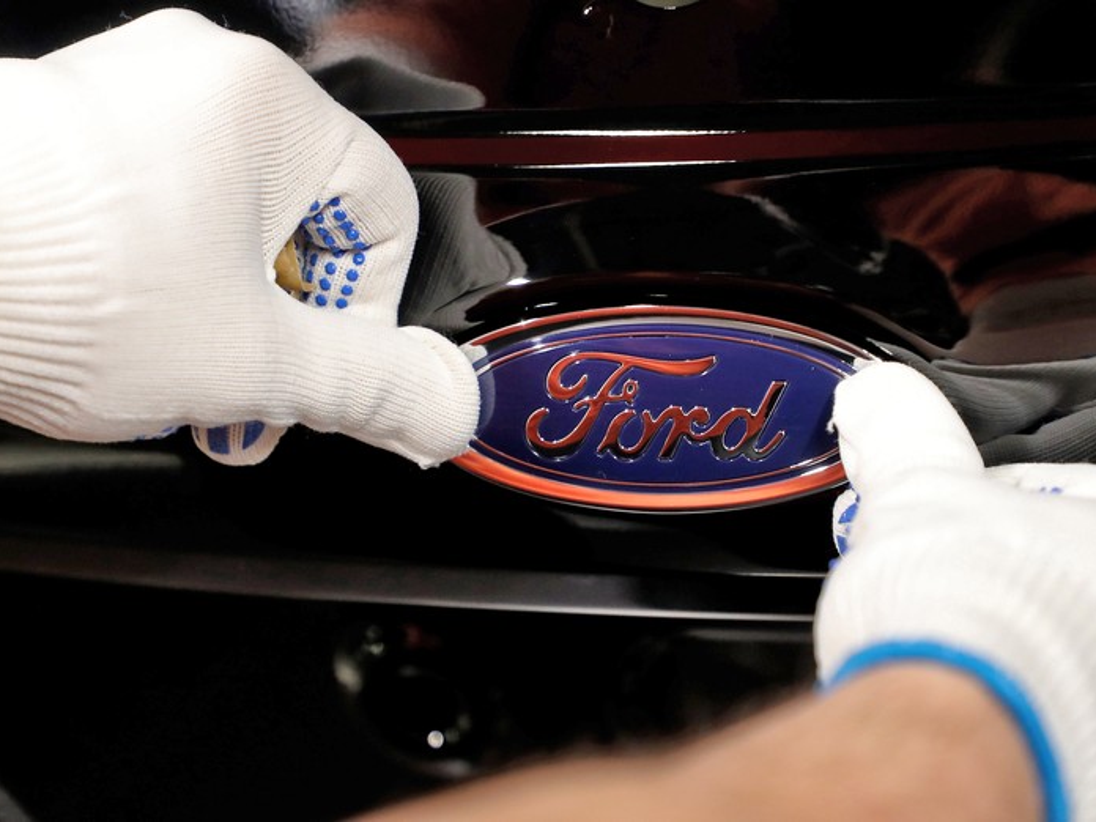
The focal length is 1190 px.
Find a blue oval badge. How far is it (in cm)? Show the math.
Position in the image: (660, 410)
Edges: (484, 410), (830, 410)
Span in pixels = 830 - 484 = 346 px
True span ≈ 8.3 cm
Distance from the camera = focal length * true span / span in pixels = 1190 * 8.3 / 346 = 28.5 cm
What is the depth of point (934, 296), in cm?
26.8
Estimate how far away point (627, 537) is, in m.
0.313
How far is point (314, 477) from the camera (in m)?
0.314
